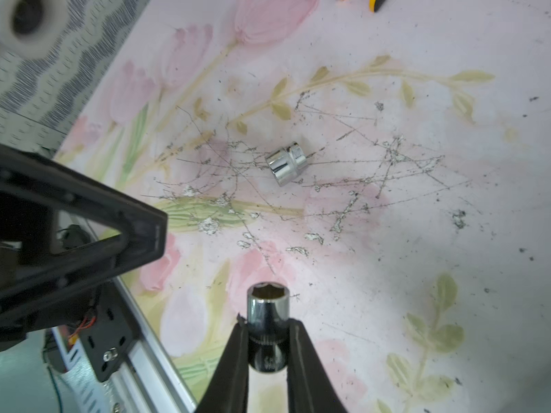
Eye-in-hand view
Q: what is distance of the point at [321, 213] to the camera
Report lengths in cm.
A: It's roughly 21.9 cm from the lens.
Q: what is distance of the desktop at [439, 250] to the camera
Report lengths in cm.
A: It's roughly 18.4 cm from the lens.
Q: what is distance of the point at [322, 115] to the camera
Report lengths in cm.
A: It's roughly 23.6 cm from the lens.
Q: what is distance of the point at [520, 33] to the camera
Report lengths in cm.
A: It's roughly 19.2 cm from the lens.
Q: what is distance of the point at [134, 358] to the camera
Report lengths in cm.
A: It's roughly 25.7 cm from the lens.
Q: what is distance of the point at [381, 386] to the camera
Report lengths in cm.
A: It's roughly 18.0 cm from the lens.
